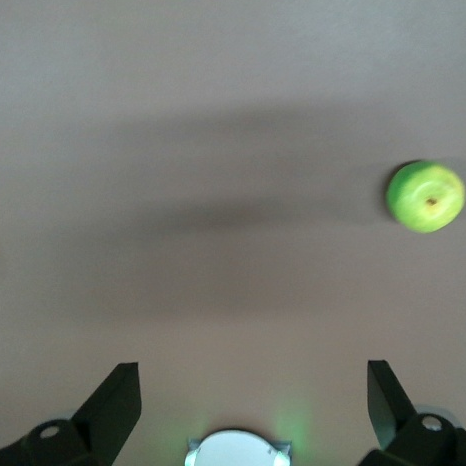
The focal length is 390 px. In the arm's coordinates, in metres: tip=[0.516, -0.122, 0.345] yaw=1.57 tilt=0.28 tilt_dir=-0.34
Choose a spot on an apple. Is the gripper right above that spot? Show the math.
Apple: pixel (427, 197)
Where the gripper would land: (294, 171)
Gap right in the picture ≈ 0.149 m
Gap up in the picture ≈ -0.012 m
Picture right, in the arm's axes = (cos(yaw), sin(yaw)) = (cos(1.57), sin(1.57)) = (0.001, 1.000)
Picture up, in the arm's axes = (-sin(yaw), cos(yaw)) = (-1.000, 0.001)
Move = gap right × picture right + gap up × picture up = 0.149 × (0.001, 1.000) + (-0.012) × (-1.000, 0.001) = (0.012, 0.149) m
Goal = tip + move = (0.516, -0.122) + (0.012, 0.149) = (0.528, 0.027) m
Length of the move = √(0.012² + 0.149²) = 0.149 m
Lined up (within 0.02 m)? 0.149 ≥ 0.02, so no
